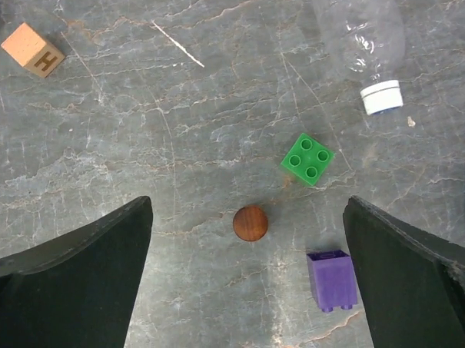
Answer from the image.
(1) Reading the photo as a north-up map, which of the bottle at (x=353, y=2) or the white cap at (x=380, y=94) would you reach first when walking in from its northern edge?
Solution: the bottle
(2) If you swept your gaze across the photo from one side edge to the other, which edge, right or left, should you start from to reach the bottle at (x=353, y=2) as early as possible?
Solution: right
